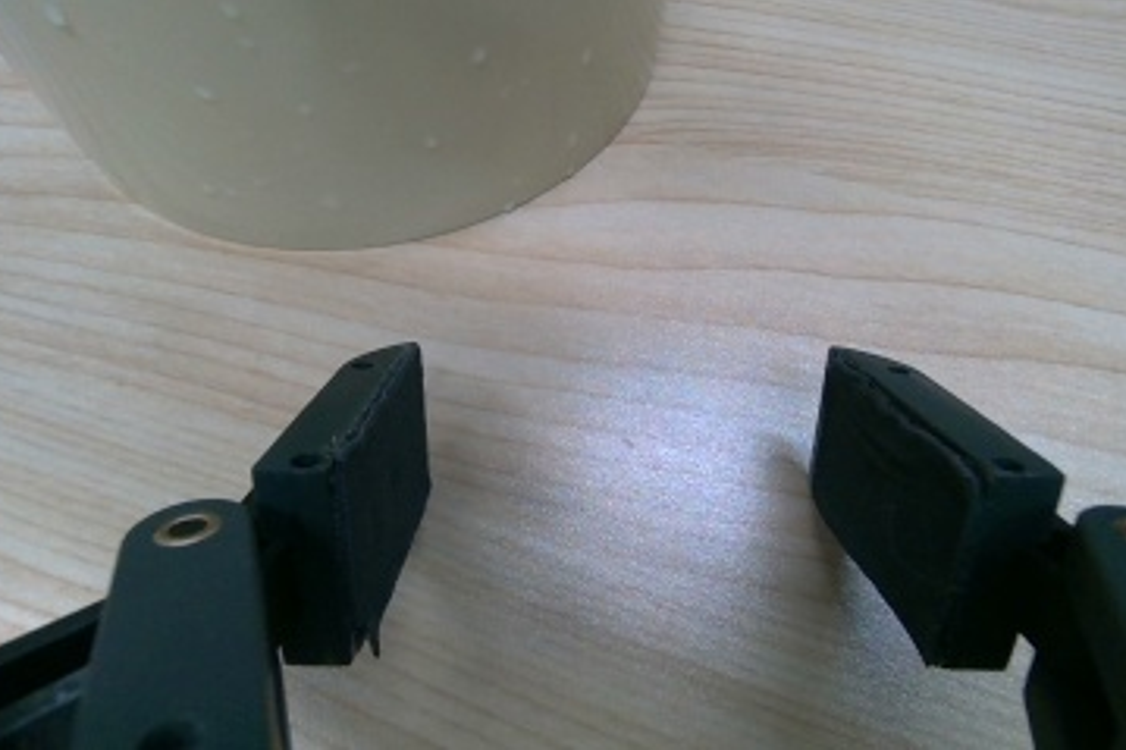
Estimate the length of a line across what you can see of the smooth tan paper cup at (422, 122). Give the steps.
Physical size ~ 9.8 cm
Edge pixels: (67, 122), (622, 122)
Size in pixels = 622 - 67 = 555 px
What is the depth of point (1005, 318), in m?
0.121
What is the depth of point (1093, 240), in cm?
13.0
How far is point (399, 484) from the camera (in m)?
0.081
